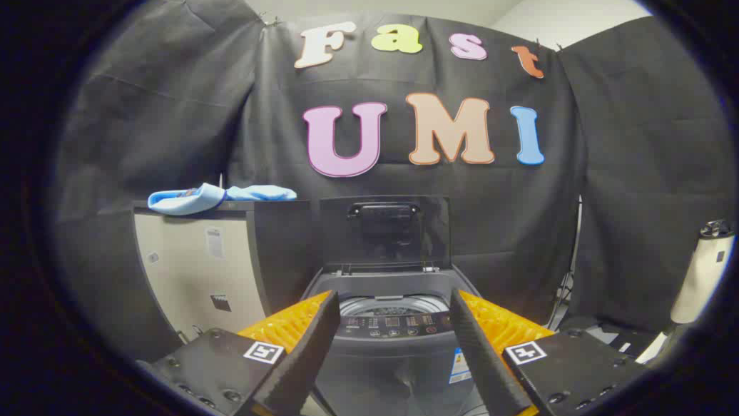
[INFO] the point at [595, 267] distance from lens (cm): 68.2
[INFO] measured depth of the clothes at [215, 197] (cm): 31.5
[INFO] camera-to-point at [253, 96] distance (cm): 73.6
[INFO] the point at [350, 187] distance to camera (cm): 80.1
[INFO] the point at [434, 93] depth (from camera) (cm): 76.1
[INFO] range to the point at [503, 62] (cm): 73.0
